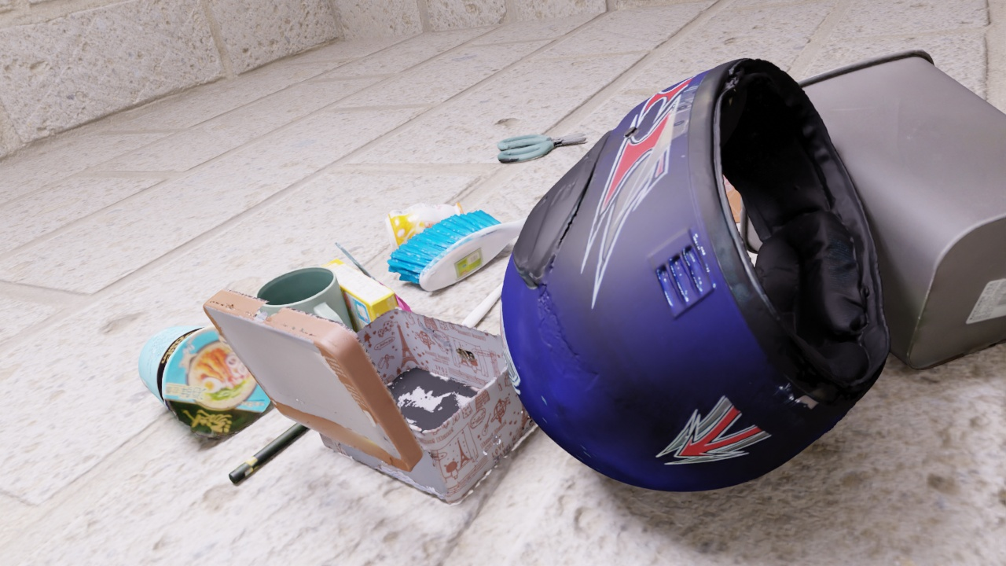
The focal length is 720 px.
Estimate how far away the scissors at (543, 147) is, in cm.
130.1
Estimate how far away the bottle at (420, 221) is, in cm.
100.5
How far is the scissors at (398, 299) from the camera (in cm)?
79.9
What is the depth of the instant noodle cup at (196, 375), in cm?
72.7
